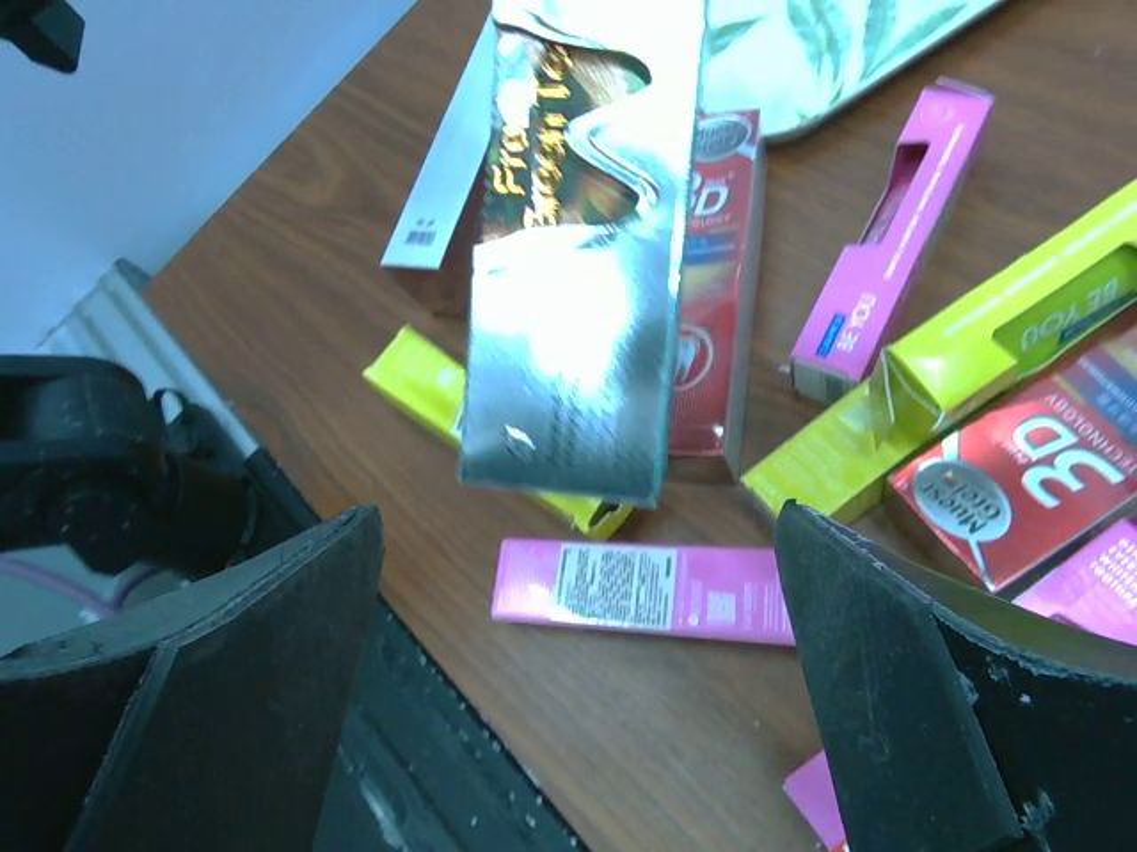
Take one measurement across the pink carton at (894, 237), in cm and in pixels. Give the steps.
True span ≈ 16.7 cm
Endpoints: (814, 399), (970, 88)
Span in pixels = √((970 - 814)² + (399 - 88)²) = 348 px
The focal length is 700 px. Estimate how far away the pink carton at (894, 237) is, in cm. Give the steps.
Depth = focal length · true span / span in pixels = 700 · 16.7 / 348 = 33.6 cm
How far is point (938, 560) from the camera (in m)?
0.277
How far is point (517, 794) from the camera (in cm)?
31.6
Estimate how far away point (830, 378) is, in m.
0.310
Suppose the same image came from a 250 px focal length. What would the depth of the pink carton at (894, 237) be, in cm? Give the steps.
Depth = focal length · true span / span in pixels = 250 · 16.7 / 348 = 12.0 cm
